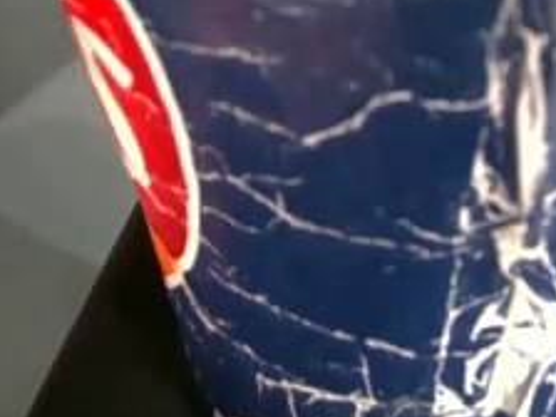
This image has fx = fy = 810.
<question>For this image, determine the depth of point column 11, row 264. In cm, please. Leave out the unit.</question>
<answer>27.1</answer>
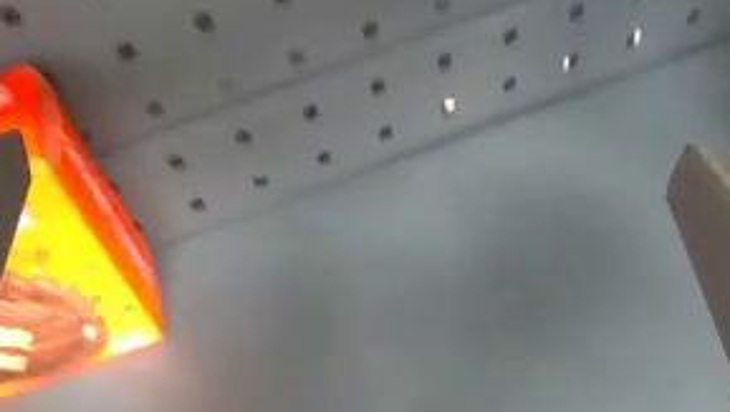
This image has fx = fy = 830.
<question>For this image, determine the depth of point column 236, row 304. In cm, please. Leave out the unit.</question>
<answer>29.1</answer>
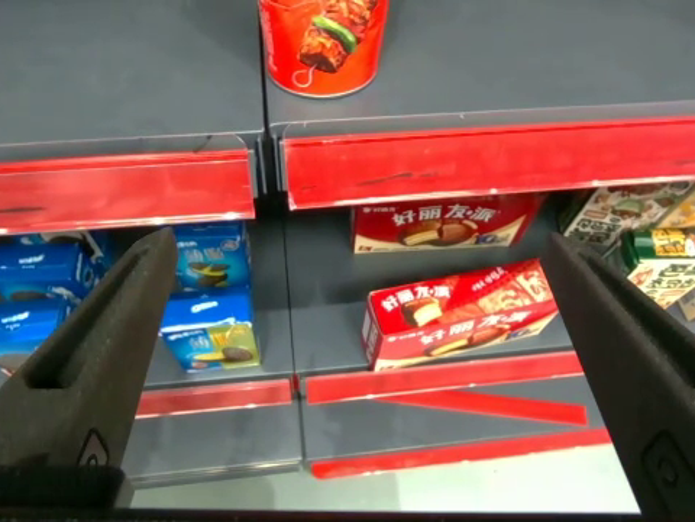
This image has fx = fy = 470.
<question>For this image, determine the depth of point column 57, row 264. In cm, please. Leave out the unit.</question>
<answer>53.3</answer>
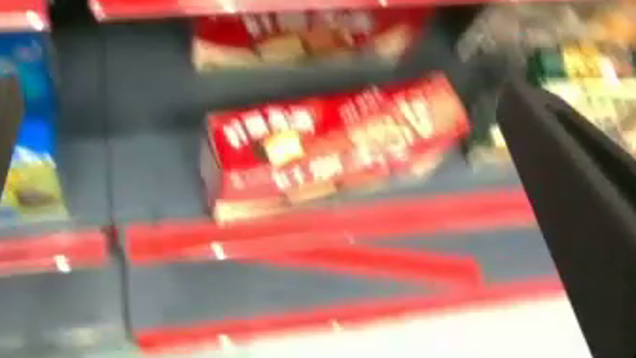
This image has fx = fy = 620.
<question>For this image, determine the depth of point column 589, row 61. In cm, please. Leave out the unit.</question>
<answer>62.3</answer>
